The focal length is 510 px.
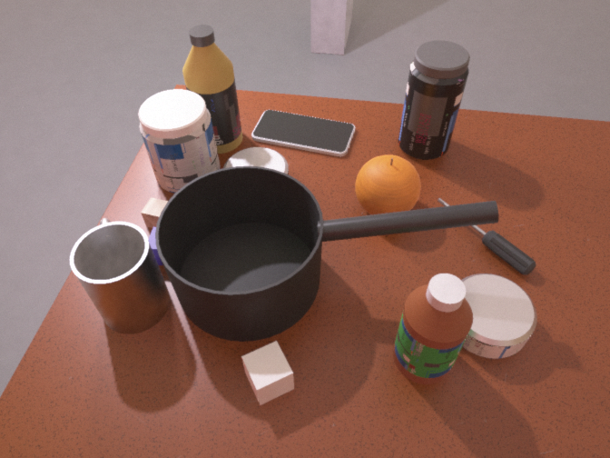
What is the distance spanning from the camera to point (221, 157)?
28.32 inches

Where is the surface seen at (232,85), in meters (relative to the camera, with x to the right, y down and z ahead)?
(-0.095, -0.187, 0.664)

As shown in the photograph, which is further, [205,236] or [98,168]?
[98,168]

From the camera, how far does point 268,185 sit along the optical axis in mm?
583

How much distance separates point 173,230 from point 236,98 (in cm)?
22.7

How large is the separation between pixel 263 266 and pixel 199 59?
26.8 cm

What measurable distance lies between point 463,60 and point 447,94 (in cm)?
4.1

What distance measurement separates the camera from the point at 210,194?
581mm

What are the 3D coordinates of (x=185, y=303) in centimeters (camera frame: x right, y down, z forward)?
(-12.1, 7.5, 51.3)

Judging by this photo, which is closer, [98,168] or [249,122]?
[249,122]

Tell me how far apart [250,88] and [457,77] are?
1.458 meters

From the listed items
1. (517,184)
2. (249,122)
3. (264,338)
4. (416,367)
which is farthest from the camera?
(249,122)

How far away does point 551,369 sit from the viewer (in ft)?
1.681

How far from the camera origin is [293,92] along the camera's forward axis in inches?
76.73

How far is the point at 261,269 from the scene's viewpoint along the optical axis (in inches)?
23.19

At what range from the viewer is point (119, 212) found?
2.149 ft

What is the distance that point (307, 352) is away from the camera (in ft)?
1.727

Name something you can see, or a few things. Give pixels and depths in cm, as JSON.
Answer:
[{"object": "cube", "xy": [268, 373], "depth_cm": 47.3}, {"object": "pot", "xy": [265, 245], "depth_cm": 61.1}, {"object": "phone", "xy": [304, 133], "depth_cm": 73.8}, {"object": "mug", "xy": [130, 292], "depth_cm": 48.9}]
